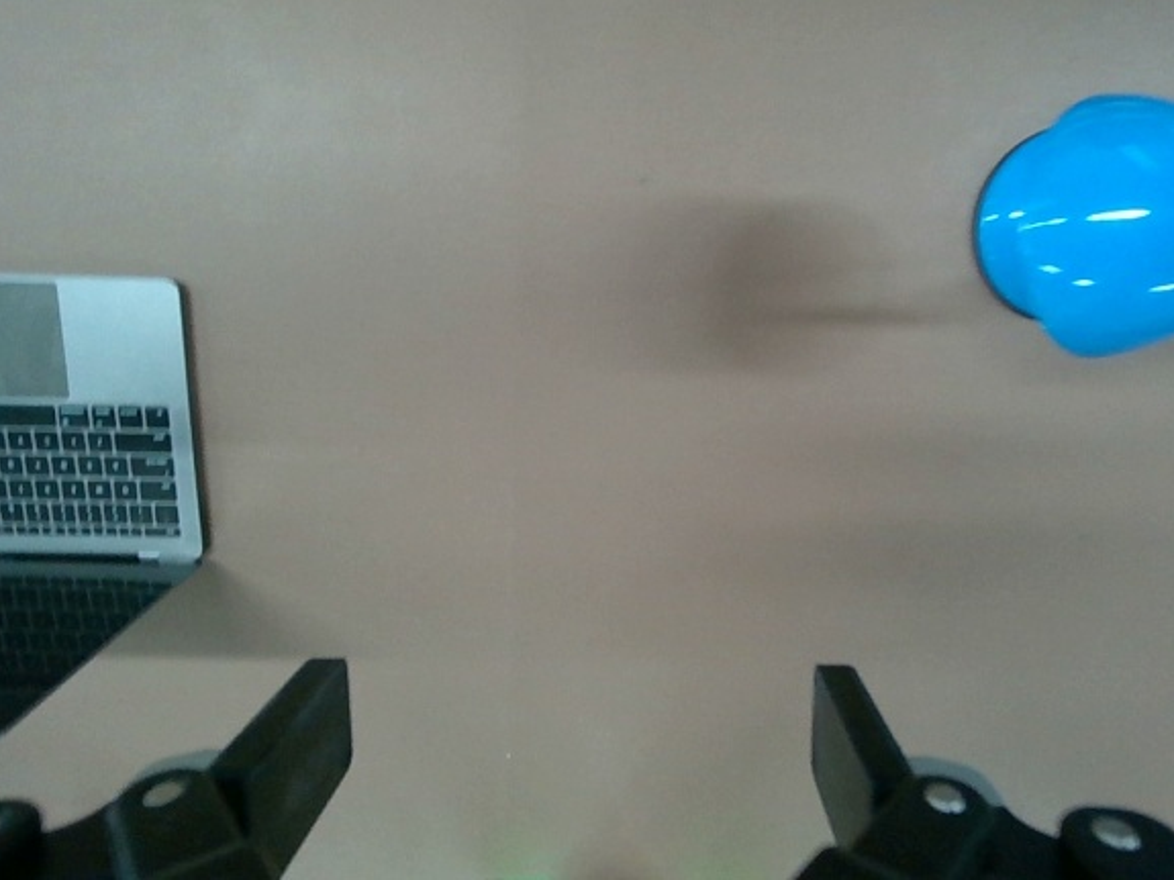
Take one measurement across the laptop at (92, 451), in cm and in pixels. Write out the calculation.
Real span ≈ 25.5 cm
Endpoints: (92, 278), (92, 654)
Span in pixels = 654 − 278 = 376 px
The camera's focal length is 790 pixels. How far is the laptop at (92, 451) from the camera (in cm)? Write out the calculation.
Distance = focal length × real span ÷ span in pixels = 790 × 25.5 ÷ 376 = 53.6 cm
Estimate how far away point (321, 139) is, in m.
0.541
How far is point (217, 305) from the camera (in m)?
0.562
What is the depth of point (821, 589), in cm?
61.6
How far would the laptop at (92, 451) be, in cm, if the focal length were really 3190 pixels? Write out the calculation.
Distance = focal length × real span ÷ span in pixels = 3190 × 25.5 ÷ 376 = 216.3 cm
